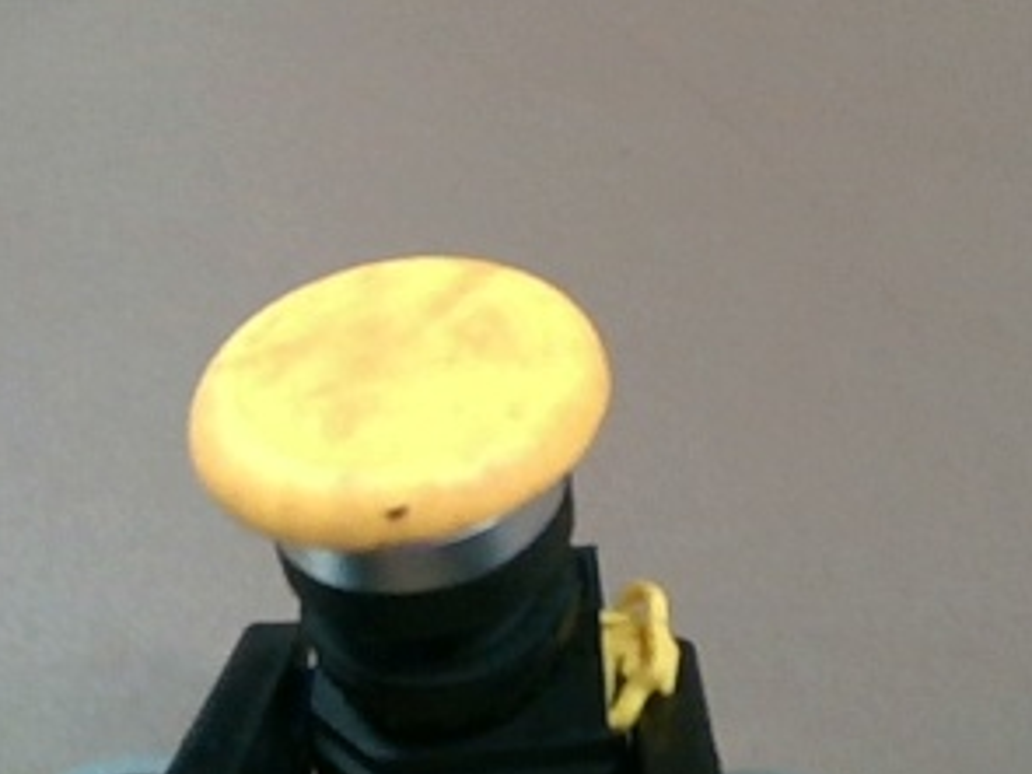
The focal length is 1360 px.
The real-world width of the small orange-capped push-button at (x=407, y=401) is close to 3.7 centimetres.
